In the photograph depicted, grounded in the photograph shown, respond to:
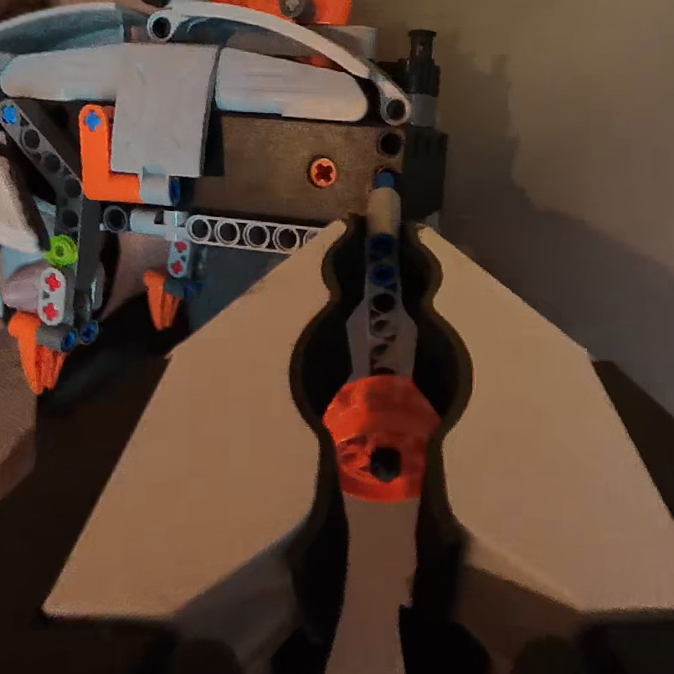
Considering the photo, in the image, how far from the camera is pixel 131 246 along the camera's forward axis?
0.679 ft

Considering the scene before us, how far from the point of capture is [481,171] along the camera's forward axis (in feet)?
0.654

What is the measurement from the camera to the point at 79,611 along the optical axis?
6.9cm

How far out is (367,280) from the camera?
13.7 centimetres

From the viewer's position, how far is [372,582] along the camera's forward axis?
205 millimetres

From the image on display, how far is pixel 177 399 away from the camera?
9.2 cm

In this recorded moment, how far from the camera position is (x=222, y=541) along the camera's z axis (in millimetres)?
73

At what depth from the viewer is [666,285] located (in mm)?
158

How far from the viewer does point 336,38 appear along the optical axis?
15.0cm
